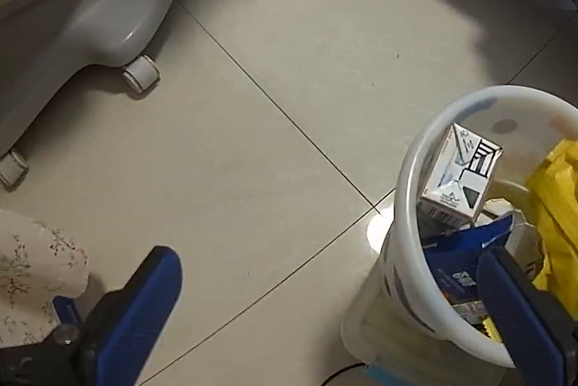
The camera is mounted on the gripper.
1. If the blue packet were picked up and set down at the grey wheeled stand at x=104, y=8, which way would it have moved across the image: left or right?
Left
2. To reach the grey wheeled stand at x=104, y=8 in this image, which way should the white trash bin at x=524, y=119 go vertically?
Up
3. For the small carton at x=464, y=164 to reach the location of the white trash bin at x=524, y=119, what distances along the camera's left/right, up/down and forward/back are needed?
Right by 0.075 m, up by 0.031 m, forward by 0.066 m
